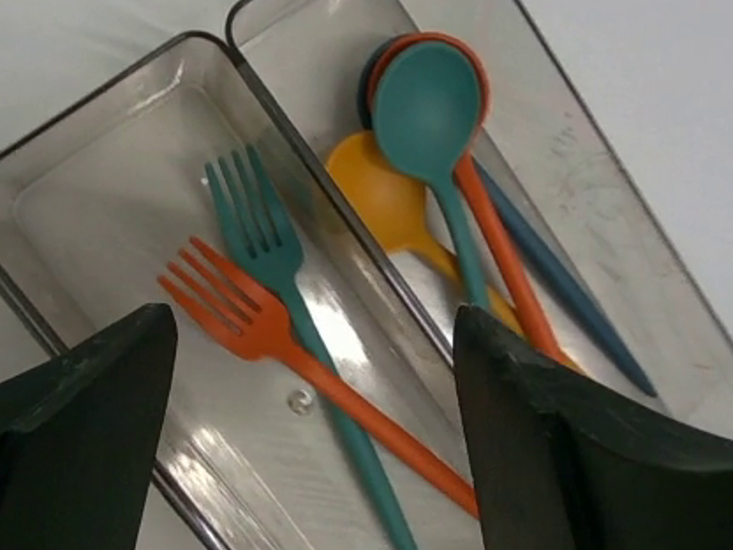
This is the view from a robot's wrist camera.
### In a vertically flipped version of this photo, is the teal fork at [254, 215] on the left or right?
Left.

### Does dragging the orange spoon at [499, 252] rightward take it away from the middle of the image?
Yes.

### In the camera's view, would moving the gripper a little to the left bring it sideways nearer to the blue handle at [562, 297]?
No.

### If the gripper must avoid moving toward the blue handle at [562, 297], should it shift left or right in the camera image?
Left.

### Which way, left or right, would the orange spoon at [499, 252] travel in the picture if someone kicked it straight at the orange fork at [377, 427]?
Left.

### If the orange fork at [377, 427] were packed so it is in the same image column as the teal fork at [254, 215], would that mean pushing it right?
No.

